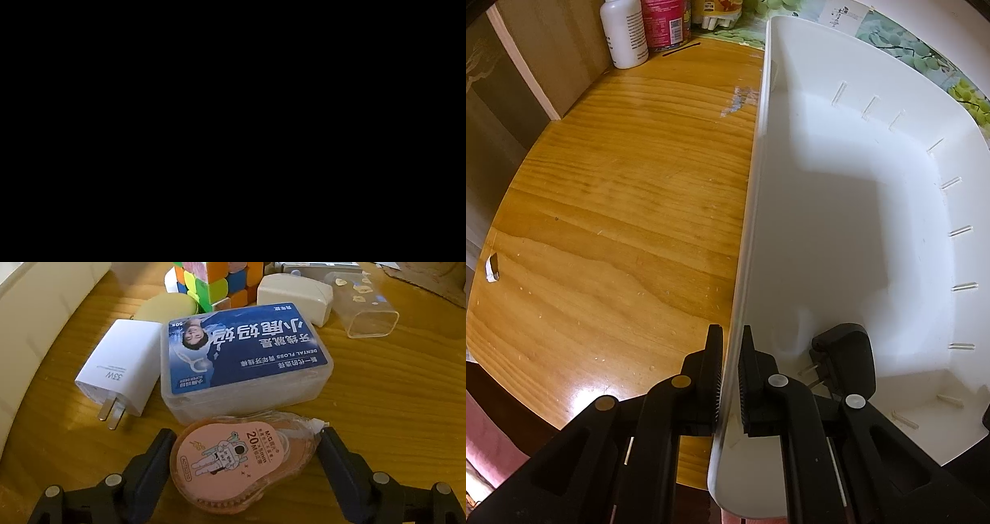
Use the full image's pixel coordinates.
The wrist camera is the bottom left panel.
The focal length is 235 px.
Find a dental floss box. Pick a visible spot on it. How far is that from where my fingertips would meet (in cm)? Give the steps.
Where the fingertips would meet: at (250, 433), depth ≈ 12.9 cm
Dental floss box: at (245, 356), depth ≈ 11.9 cm
Forward = object depth - fingertip depth = 11.9 - 12.9 = -1.0 cm
Right of the fingertips ≈ -0.3 cm
Down from the fingertips ≈ -4.3 cm
Distance = √(forward² + right² + down²) = √((-1.0)² + (-0.3)² + (-4.3)²) = 4.4 cm
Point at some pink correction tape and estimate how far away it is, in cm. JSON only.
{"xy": [237, 465], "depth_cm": 9.2}
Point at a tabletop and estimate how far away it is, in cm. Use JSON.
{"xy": [414, 405], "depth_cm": 13.9}
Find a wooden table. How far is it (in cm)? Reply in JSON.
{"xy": [395, 413], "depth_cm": 13.6}
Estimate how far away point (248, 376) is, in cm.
11.2
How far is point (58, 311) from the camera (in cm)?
17.7
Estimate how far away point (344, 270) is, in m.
0.211
